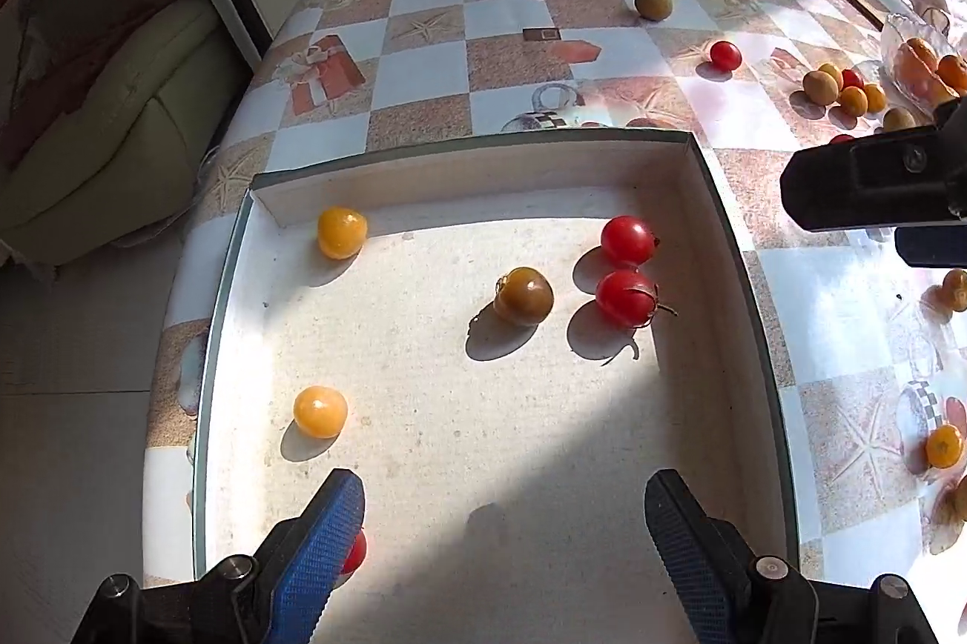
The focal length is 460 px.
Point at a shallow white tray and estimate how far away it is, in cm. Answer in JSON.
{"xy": [513, 594], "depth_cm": 14.8}
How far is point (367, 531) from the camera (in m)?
0.160
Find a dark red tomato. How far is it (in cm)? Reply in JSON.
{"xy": [629, 243], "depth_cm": 17.4}
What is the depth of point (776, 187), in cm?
20.0
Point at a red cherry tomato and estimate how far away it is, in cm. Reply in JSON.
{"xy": [723, 56], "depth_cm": 22.3}
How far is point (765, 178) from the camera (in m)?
0.202
